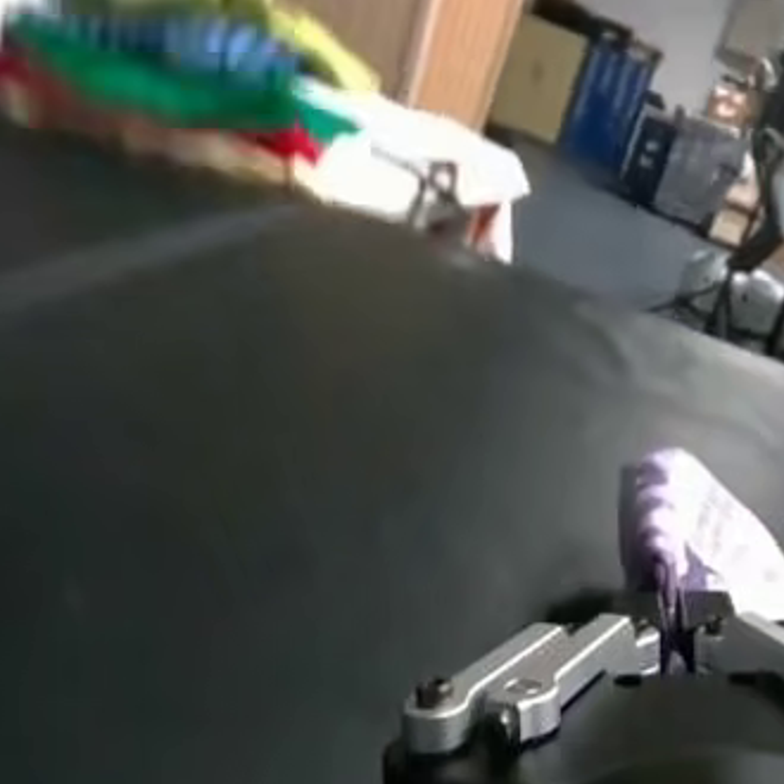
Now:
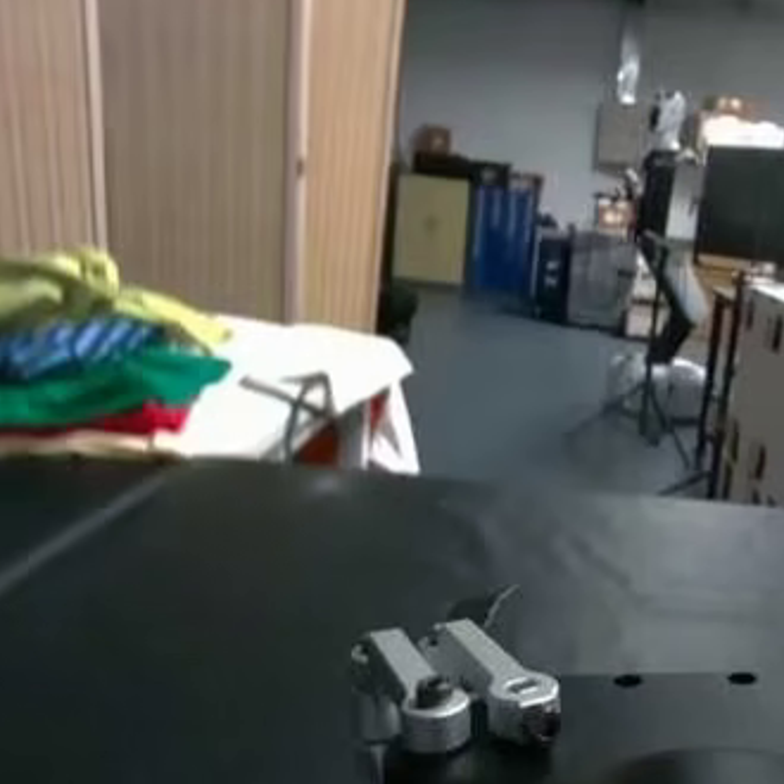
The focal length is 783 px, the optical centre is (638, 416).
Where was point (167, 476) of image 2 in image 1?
[300, 209]
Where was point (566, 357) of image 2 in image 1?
[644, 242]
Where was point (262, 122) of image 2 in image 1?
out of view
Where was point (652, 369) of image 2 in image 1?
[732, 274]
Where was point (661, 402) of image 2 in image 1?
[733, 309]
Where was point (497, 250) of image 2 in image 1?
[599, 117]
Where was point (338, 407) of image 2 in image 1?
[462, 200]
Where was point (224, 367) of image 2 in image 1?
[358, 123]
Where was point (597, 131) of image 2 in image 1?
[730, 16]
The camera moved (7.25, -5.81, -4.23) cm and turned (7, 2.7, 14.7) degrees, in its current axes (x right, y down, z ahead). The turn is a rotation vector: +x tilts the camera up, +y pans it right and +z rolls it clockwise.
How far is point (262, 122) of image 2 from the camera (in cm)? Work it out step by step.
In image 1: out of view, so can't triangulate
Depth: about 190.7 cm
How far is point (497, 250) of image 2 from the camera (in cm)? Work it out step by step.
In image 1: (599, 117)
Lens distortion: small
Without the rotation = (599, 117) rotated by (-7, -2.7, -14.7) degrees = (504, 243)
Shift in x = 504 - 497 = 7 px, too small to triangulate
Depth: about 722.8 cm
